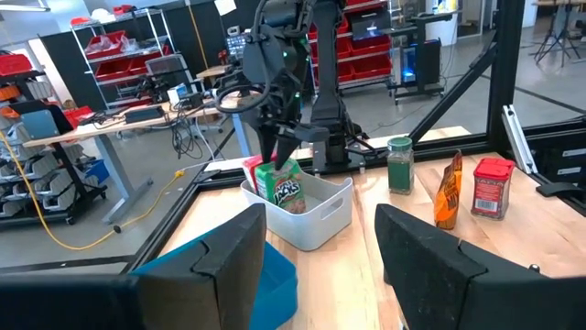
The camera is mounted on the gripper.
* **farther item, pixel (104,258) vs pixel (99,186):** pixel (99,186)
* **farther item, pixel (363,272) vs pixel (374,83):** pixel (374,83)
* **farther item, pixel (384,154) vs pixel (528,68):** pixel (528,68)
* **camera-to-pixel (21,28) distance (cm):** 422
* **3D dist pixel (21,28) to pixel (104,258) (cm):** 429
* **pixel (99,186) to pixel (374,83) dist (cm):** 381
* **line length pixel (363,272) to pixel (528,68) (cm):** 498
